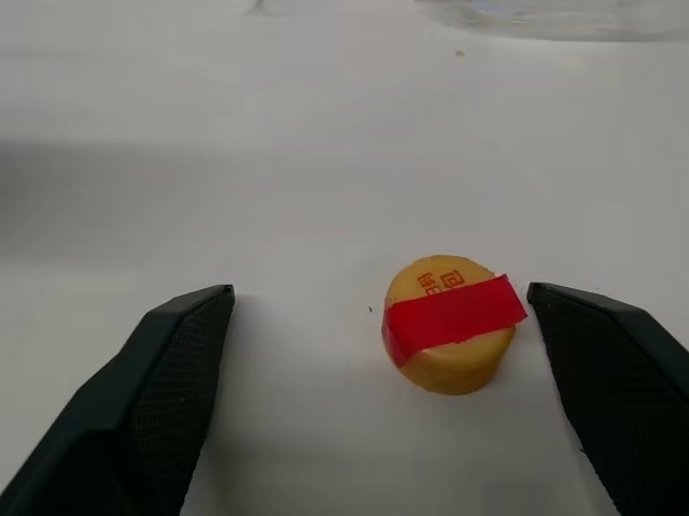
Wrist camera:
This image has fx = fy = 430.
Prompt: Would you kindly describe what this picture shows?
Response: Two dark gripper fingers are held over a white surface, with a small yellow cylinder bearing a red strip near the right finger and part of a clear object at the top edge.

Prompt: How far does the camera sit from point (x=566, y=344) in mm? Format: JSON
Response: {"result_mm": 83}

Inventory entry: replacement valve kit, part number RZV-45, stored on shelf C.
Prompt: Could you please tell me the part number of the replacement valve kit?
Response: The part number is RZV-45.

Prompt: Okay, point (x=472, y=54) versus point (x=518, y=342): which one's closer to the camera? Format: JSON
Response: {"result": "point (x=518, y=342)"}

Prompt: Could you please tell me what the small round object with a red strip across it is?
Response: It looks like a short yellow cylinder, possibly a cap, with red markings on its top.

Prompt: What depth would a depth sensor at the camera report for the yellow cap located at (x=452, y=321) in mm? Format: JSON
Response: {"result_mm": 89}

